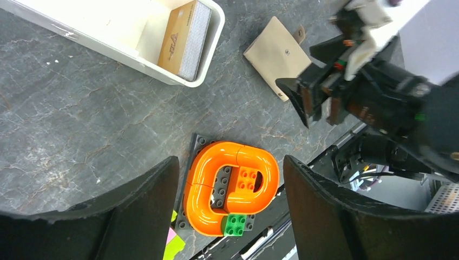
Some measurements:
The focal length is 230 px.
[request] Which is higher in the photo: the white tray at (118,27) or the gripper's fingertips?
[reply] the white tray at (118,27)
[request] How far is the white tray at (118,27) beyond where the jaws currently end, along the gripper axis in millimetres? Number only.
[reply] 174
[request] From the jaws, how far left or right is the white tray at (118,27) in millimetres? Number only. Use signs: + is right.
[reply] -125
